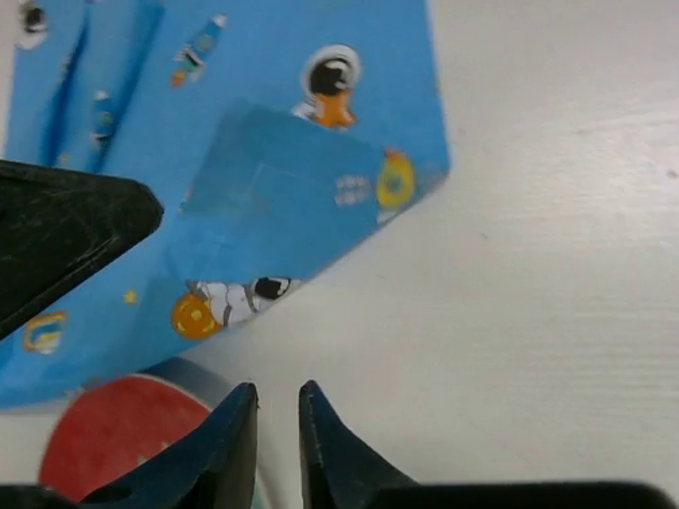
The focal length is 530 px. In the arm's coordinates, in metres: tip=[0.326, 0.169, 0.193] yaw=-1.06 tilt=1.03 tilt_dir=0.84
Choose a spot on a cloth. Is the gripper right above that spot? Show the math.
Cloth: pixel (280, 123)
Where the gripper would land: (432, 376)
Error right in the image ≈ -0.086 m
Error up in the image ≈ 0.158 m
Image right, in the arm's axes = (cos(yaw), sin(yaw)) = (cos(-1.06), sin(-1.06)) = (0.489, -0.872)
Image up, in the arm's axes = (-sin(yaw), cos(yaw)) = (0.872, 0.489)
Move = error right * image right + error up * image up = -0.086 * (0.489, -0.872) + 0.158 * (0.872, 0.489) = (0.096, 0.152) m
Target = tip + move = (0.326, 0.169) + (0.096, 0.152) = (0.422, 0.321) m
Distance to move = sqrt(0.096^2 + 0.152^2) = 0.180 m
Lined up (within 0.02 m)? 0.180 >= 0.02, so no
